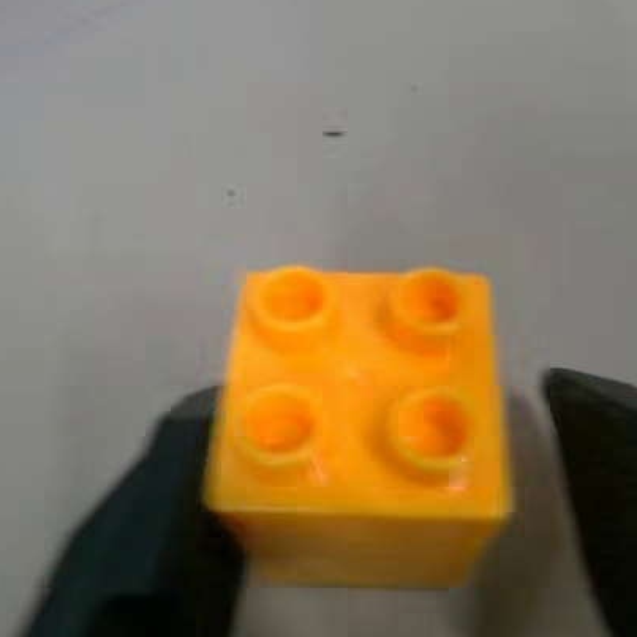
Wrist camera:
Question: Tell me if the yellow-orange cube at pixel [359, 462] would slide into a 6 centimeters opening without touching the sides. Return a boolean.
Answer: true

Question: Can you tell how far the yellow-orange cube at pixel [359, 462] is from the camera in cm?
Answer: Roughly 7.0 centimeters from the viewpoint.

